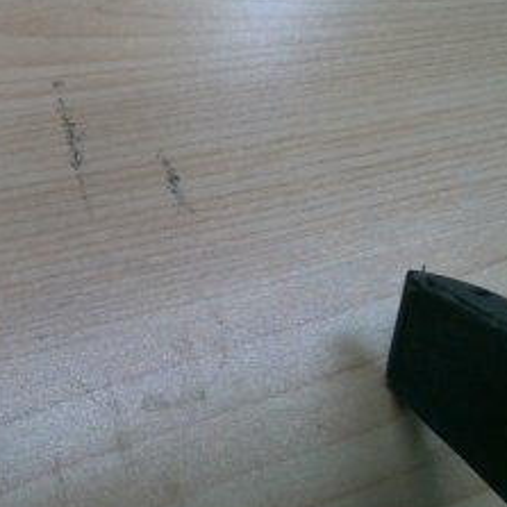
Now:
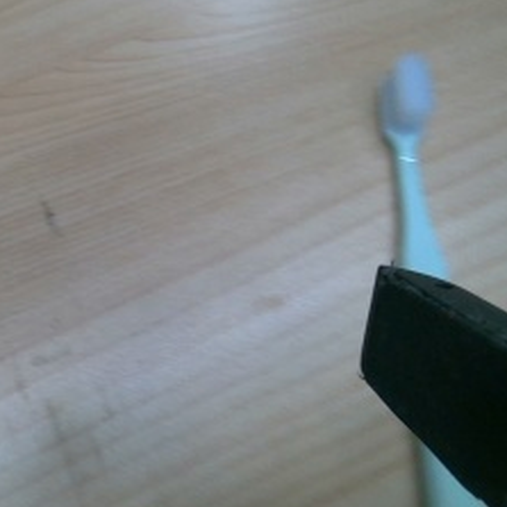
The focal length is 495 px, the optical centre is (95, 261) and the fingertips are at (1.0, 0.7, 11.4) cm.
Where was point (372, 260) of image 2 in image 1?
out of view
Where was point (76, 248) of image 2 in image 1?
[214, 234]
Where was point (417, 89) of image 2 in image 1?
out of view
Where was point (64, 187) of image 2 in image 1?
[195, 143]
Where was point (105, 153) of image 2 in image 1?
[256, 107]
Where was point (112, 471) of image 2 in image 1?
out of view
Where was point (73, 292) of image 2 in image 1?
[211, 299]
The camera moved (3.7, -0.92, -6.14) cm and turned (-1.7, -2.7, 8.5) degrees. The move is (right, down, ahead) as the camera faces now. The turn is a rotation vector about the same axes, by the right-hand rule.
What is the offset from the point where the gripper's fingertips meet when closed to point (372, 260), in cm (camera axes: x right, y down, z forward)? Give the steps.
In image 1: out of view, so can't triangulate
Depth by eye ≈ 15.7 cm
Right of the camera = (x - centre x) × depth / focal length = (372 - 95) × 15.7 / 495 = 8.8 cm
Down from the camera = (y - centre y) × depth / focal length = (260 - 261) × 15.7 / 495 = 0.0 cm
Offset = (right, down, depth) - fingertips = (8.8, 0.0, 15.7) - (1.0, 0.7, 11.4) = (7.8, -0.7, 4.3) cm
If I closed now, would that point be between the fingertips? no
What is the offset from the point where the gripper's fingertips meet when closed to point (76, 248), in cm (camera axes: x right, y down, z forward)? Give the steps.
In image 1: (214, 234)
Lens distortion: small
Without the rotation = (214, 234) rotated by (1.7, 2.7, -8.5) degrees = (233, 200)
Shift in x = 233 - 76 = 157 px
Pixels from centre = 233 - 95 = 138 px
Depth = (focal length × move right - pixels from centre × move ahead) / shift = (495 × 3.7 - 138 × (-6.14)) / 157 = (1831.5 - (-847.32)) / 157 = 2678.82 / 157 = 17.1 cm
Right of the camera = (x - centre x) × depth / focal length = (76 - 95) × 17.1 / 495 = -0.7 cm
Down from the camera = (y - centre y) × depth / focal length = (248 - 261) × 17.1 / 495 = -0.4 cm
Offset = (right, down, depth) - fingertips = (-0.7, -0.4, 17.1) - (1.0, 0.7, 11.4) = (-1.7, -1.1, 5.7) cm
If I closed now, would that point be between the fingertips? no
